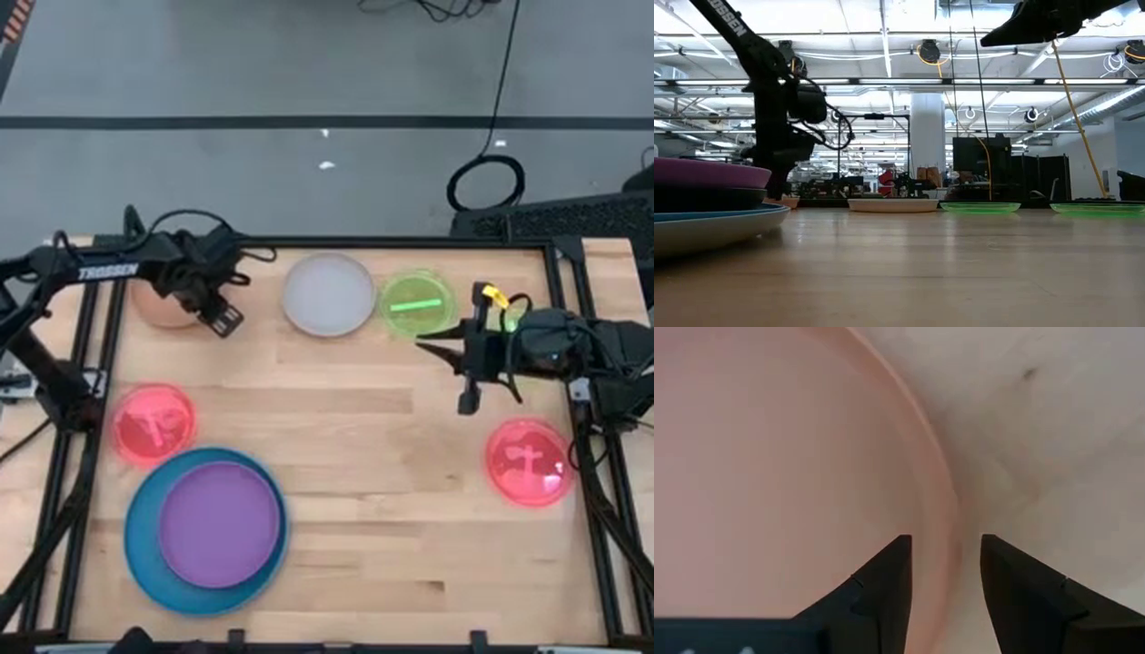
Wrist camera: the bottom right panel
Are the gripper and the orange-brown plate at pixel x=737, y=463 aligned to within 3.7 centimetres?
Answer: no
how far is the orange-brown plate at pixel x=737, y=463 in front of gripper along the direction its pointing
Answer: 2.2 centimetres
